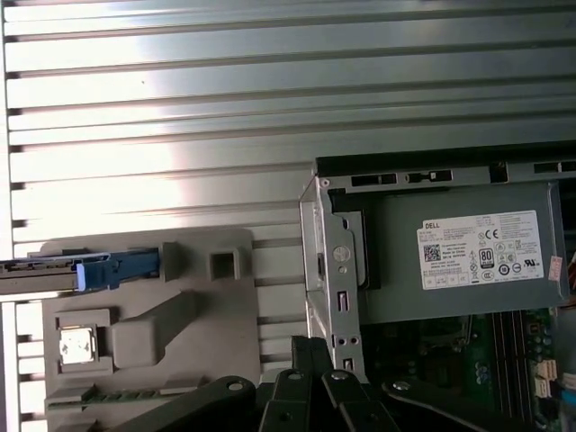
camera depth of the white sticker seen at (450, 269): 21.8cm
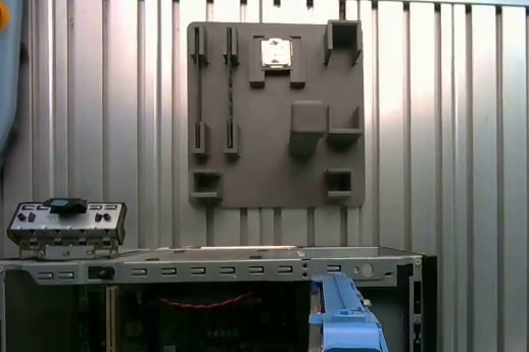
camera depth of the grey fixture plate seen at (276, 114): 47.4cm
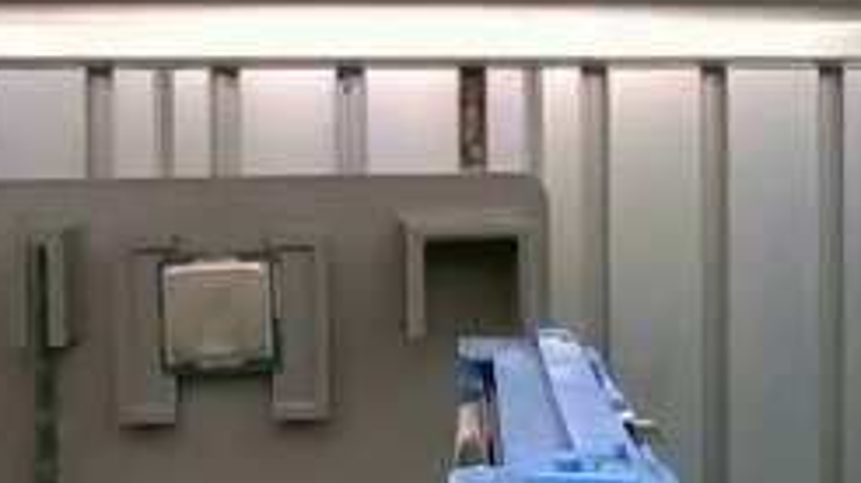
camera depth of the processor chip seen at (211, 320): 42.6cm
